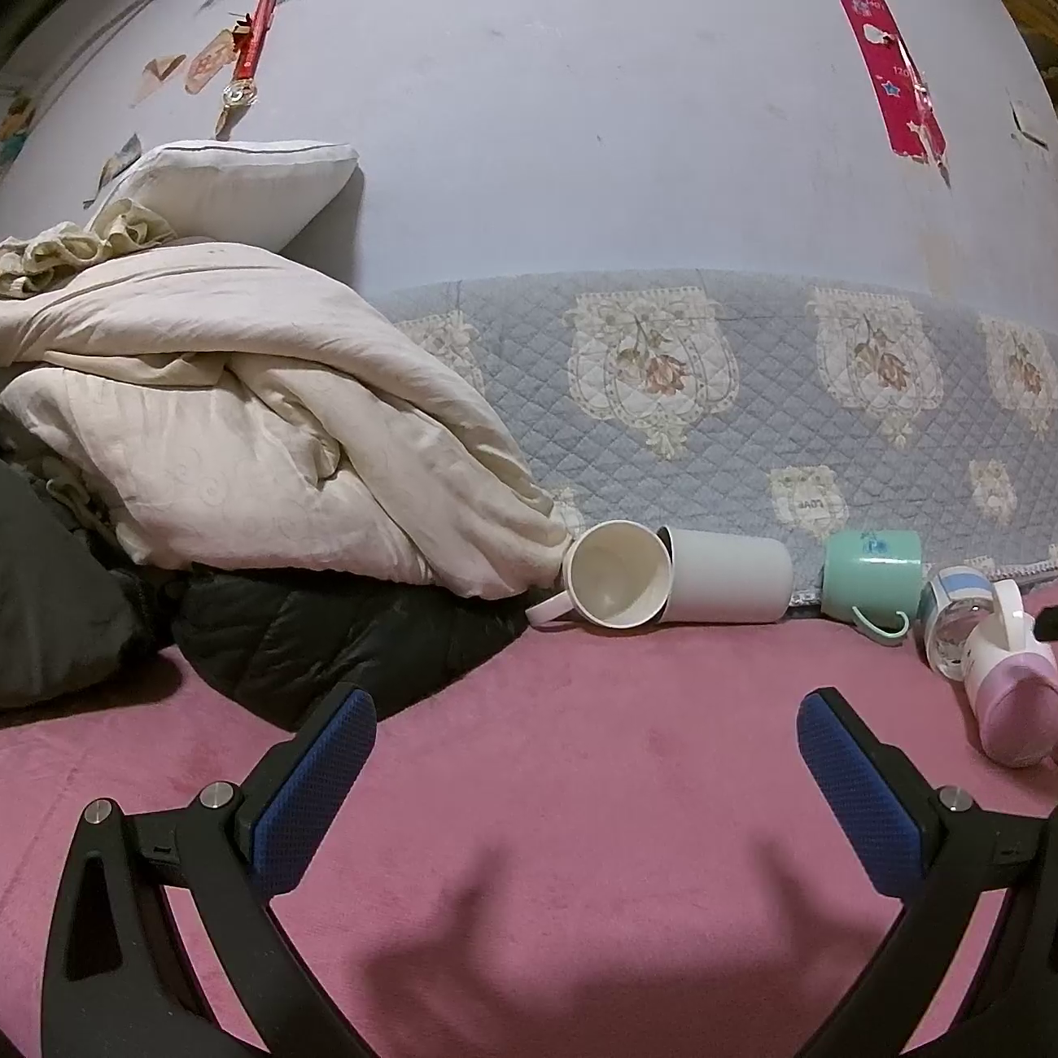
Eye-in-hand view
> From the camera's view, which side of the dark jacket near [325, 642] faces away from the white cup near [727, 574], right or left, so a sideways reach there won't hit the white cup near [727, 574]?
left
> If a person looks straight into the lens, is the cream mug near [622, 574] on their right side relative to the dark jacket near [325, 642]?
no
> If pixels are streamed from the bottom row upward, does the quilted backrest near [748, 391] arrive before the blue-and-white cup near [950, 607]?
no
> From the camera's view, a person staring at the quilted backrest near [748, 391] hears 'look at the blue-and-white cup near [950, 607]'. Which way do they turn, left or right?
right
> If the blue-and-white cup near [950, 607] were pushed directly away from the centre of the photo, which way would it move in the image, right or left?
right
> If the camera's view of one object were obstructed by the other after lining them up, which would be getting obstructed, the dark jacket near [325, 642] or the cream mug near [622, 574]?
the cream mug
